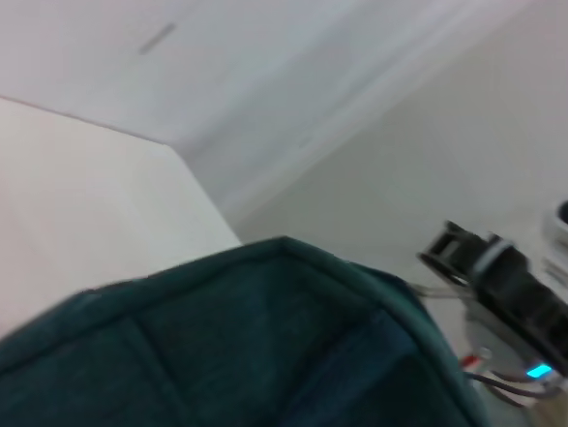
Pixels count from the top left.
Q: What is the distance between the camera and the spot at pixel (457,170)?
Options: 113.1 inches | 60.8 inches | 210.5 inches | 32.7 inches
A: 60.8 inches
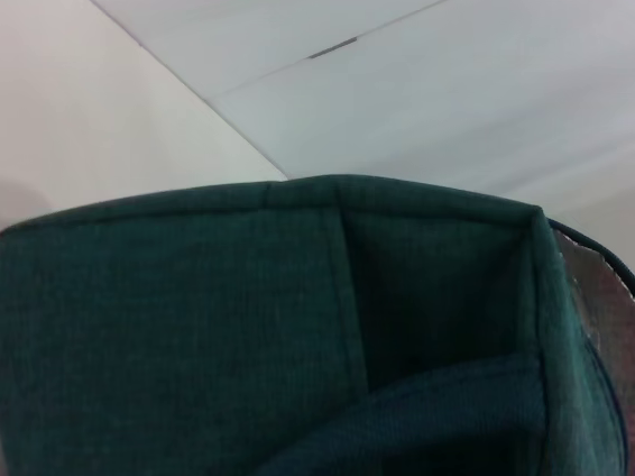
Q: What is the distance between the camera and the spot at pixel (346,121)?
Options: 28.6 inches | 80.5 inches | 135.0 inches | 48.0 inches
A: 28.6 inches
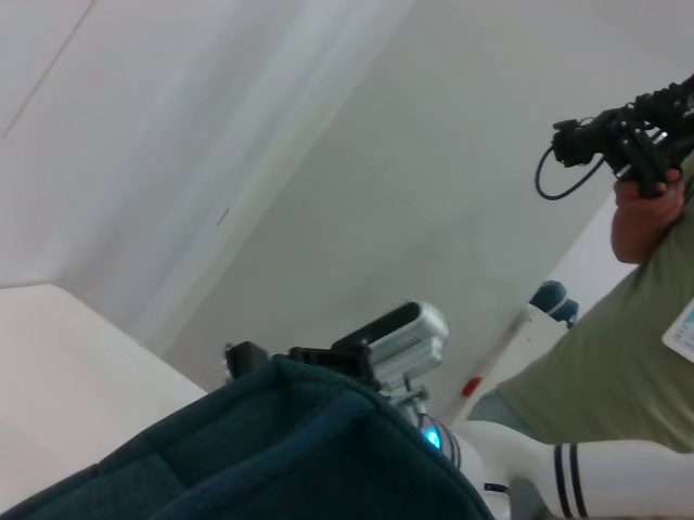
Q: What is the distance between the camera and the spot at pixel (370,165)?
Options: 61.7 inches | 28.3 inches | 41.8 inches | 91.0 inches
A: 61.7 inches
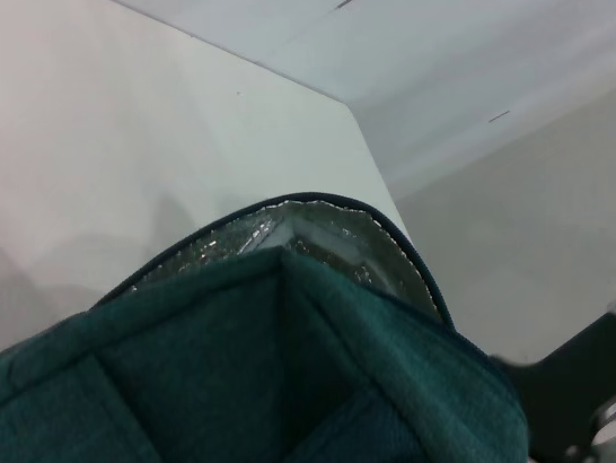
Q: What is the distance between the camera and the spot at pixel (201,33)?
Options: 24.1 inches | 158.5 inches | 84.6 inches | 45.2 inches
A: 24.1 inches
